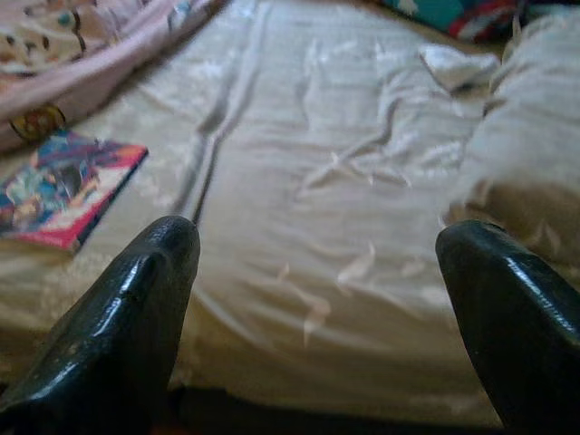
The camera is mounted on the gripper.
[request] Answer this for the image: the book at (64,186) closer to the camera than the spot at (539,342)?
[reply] No
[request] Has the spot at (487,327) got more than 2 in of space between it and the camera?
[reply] Yes
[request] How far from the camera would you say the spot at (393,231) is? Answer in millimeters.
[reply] I'd estimate 478 mm.
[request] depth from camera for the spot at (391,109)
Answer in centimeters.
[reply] The depth is 70.1 cm.
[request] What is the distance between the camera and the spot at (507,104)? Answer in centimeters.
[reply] I'd estimate 51.5 cm.
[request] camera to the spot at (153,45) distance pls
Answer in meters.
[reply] 0.781 m.
